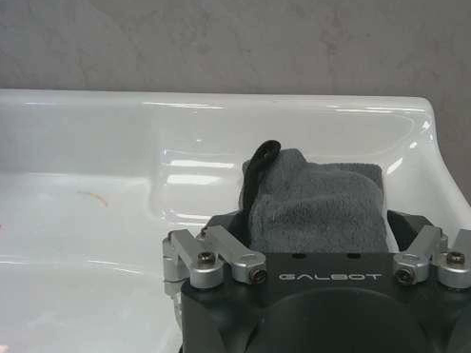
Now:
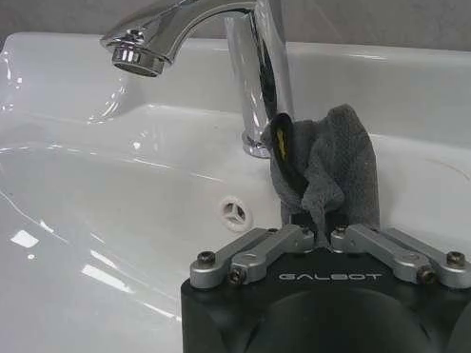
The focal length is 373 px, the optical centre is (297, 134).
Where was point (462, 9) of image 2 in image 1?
[96, 55]
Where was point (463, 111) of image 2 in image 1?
[108, 145]
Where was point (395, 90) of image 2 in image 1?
[46, 131]
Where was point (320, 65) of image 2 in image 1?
out of view
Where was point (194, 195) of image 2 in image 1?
out of view
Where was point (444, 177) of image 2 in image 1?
[89, 207]
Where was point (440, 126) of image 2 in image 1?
[93, 160]
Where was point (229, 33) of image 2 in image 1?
out of view
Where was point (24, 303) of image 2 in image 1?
out of view
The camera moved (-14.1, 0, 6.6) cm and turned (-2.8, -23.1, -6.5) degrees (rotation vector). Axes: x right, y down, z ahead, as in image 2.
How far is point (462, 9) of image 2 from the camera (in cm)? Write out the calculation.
Match in image 1: (96, 55)
Lens distortion: small
With the camera's turn undone = (96, 55) rotated by (2.8, 23.1, 6.5) degrees = (271, 34)
Disparity in x = 271 − 462 = -191 px
Pixels from centre = 271 − 297 = -26 px
Depth = (focal length × move right − pixels from centre × move ahead) ÷ disparity = (373 × (-14.1) − (-26) × 6.6) ÷ (-191) = (-5259.3 − (-171.6)) ÷ (-191) = -5087.7 ÷ (-191) = 26.6 cm
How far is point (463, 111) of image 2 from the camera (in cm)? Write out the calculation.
Match in image 1: (108, 145)
Lens distortion: small
With the camera's turn undone = (108, 145) rotated by (2.8, 23.1, 6.5) degrees = (273, 115)
Disparity in x = 273 − 463 = -190 px
Pixels from centre = 273 − 297 = -24 px
Depth = (focal length × move right − pixels from centre × move ahead) ÷ disparity = (373 × (-14.1) − (-24) × 6.6) ÷ (-190) = (-5259.3 − (-158.4)) ÷ (-190) = -5100.9 ÷ (-190) = 26.8 cm
